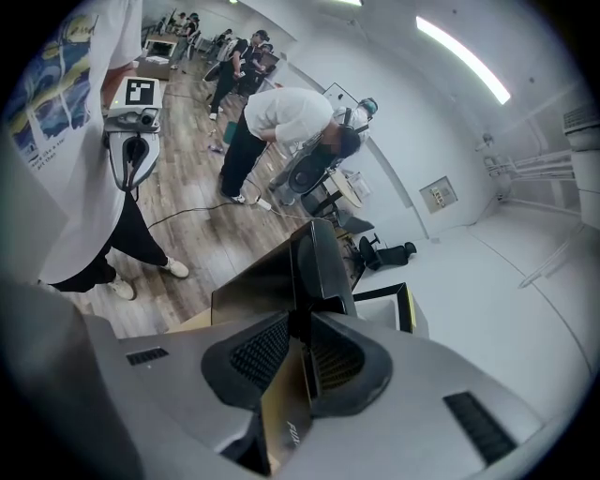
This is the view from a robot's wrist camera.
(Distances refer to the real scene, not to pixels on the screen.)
distance from the point at <207, 279> to the point at <319, 270> is roughly 124 centimeters
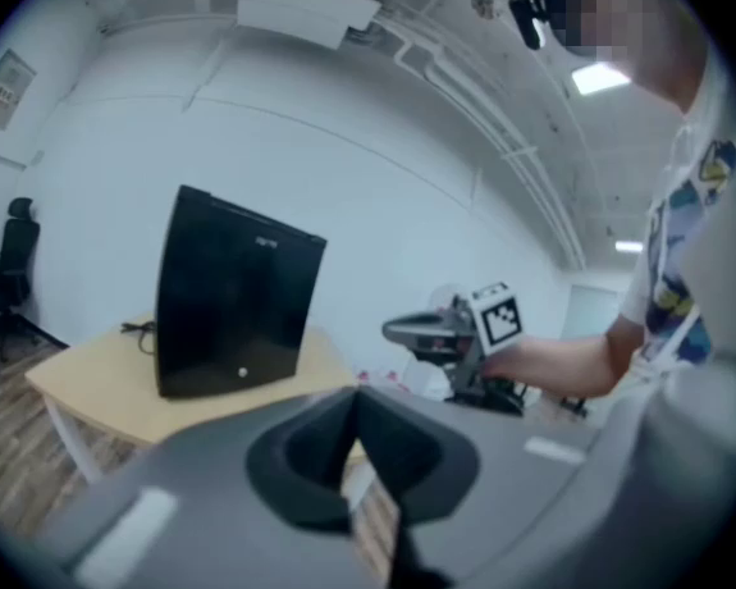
distance from the point at <231, 392> to the point at <504, 261> is roughly 275 centimeters
